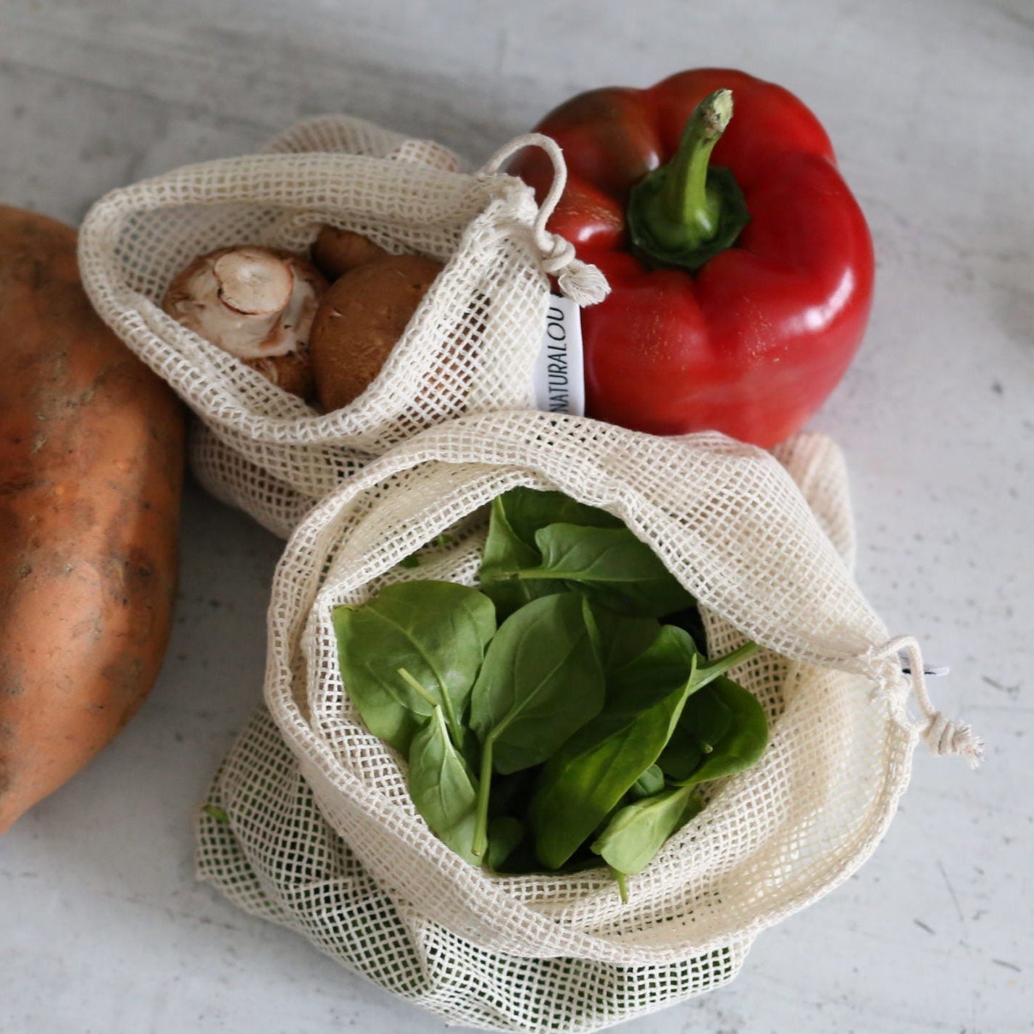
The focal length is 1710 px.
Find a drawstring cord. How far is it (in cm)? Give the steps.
Location: (545, 240)
Edges: (516, 137), (588, 304)
Apparent size = sqrt((588 - 516)**2 + (304 - 137)**2) = 182 px
True size ~ 4.3 cm
Distance from the camera = focal length * true size / apparent size = 1710 * 4.3 / 182 = 40.4 cm
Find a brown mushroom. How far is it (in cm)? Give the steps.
Location: (252, 308)
Edges: (186, 267), (306, 345)
Apparent size = sqrt((306 - 186)**2 + (345 - 267)**2) = 143 px
True size ~ 3.6 cm
Distance from the camera = focal length * true size / apparent size = 1710 * 3.6 / 143 = 43.0 cm
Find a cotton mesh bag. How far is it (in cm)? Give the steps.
Location: (286, 215)
Edges: (113, 327), (593, 269)
Apparent size = sqrt((593 - 113)**2 + (327 - 269)**2) = 483 px
True size ~ 12.2 cm
Distance from the camera = focal length * true size / apparent size = 1710 * 12.2 / 483 = 43.2 cm
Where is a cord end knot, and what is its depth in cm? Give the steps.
Location: (935, 719)
Edges: (881, 646), (972, 767)
Apparent size = sqrt((972 - 881)**2 + (767 - 646)**2) = 151 px
True size ~ 3.5 cm
Distance from the camera = focal length * true size / apparent size = 1710 * 3.5 / 151 = 39.6 cm
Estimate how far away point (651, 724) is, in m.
0.402
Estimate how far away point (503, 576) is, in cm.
42.4
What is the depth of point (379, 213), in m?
0.433
